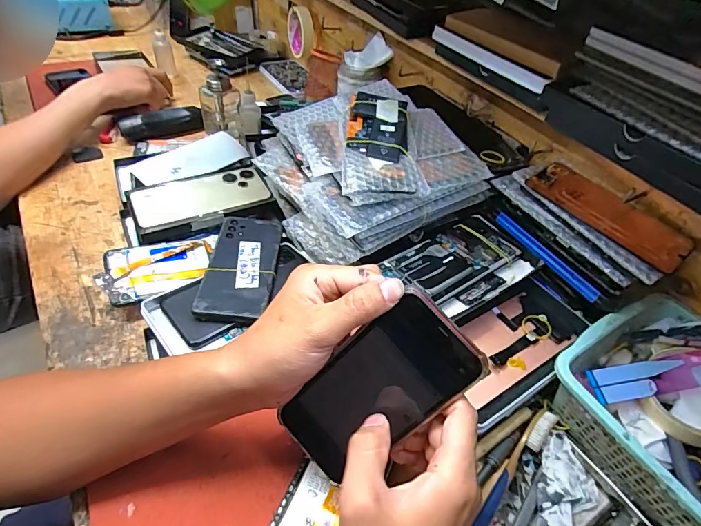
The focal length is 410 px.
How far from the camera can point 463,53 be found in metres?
0.478

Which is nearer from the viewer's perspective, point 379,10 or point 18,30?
point 379,10

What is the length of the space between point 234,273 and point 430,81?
415mm

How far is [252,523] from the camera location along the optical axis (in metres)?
0.315

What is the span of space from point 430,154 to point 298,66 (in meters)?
0.598

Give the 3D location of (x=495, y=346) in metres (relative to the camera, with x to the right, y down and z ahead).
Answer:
(0.141, 0.081, 0.398)

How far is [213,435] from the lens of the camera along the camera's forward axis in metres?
0.358

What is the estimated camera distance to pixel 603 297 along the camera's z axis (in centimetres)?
40.9

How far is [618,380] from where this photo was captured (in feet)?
1.217

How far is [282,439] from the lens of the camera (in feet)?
1.181

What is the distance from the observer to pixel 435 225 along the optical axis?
47.9 cm

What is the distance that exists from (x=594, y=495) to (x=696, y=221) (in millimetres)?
274

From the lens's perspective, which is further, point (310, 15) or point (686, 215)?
point (310, 15)

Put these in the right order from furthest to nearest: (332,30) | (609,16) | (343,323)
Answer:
(332,30) > (609,16) > (343,323)

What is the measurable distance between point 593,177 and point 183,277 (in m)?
0.476

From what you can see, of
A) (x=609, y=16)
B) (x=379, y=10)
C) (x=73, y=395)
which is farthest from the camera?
(x=379, y=10)

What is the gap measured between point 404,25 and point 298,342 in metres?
0.485

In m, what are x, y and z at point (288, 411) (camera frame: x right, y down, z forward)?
(-0.048, 0.113, 0.314)

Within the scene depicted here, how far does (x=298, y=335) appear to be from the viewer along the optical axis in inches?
10.20

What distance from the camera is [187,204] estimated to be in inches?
21.22

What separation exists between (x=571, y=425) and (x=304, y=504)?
25.4cm

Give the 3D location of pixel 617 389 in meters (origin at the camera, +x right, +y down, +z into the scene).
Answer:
(0.240, 0.113, 0.367)

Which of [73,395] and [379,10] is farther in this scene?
[379,10]
